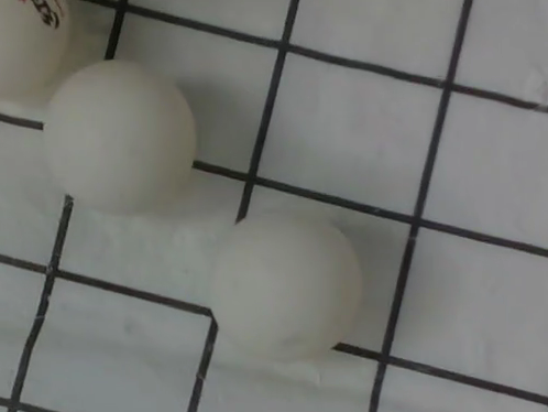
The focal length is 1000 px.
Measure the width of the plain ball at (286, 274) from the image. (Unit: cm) 3.9 cm.
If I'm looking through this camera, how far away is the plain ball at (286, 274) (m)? 0.256 m.
